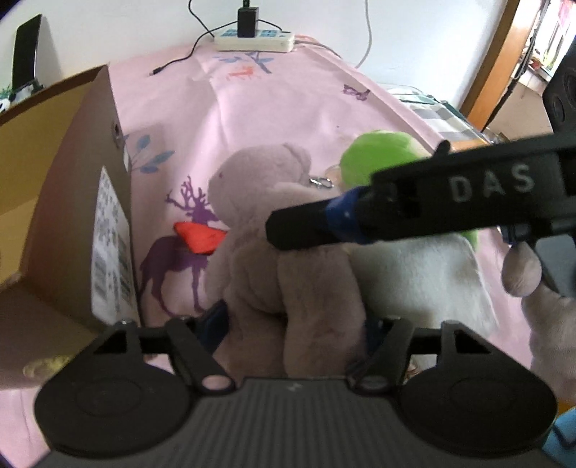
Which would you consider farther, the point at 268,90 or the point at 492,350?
the point at 268,90

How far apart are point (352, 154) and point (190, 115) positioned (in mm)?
209

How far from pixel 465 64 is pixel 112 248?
135.1 centimetres

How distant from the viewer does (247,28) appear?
398 mm

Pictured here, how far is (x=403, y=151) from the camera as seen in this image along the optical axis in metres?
0.17

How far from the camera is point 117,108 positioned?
11.20 inches

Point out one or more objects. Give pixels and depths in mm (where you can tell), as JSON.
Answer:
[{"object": "power strip", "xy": [256, 40], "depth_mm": 421}, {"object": "white plush", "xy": [421, 274]}, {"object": "pink plush toy", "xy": [252, 252], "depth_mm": 131}, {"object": "open cardboard box", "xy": [72, 202], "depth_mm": 84}]

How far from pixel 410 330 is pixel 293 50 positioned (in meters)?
0.57

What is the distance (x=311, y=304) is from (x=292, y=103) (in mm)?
292

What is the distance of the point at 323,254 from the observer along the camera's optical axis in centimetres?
11.8

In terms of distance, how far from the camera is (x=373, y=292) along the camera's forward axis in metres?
0.12

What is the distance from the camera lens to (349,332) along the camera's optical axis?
107mm

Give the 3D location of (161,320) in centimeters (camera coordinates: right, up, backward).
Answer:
(-8.6, -5.1, -14.9)

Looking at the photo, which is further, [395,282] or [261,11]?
[261,11]

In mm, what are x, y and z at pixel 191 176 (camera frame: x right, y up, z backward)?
(-90, 54, -214)

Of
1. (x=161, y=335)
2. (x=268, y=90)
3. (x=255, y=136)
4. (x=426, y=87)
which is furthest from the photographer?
(x=426, y=87)

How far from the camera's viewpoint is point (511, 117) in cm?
154.8

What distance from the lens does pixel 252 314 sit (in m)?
0.13
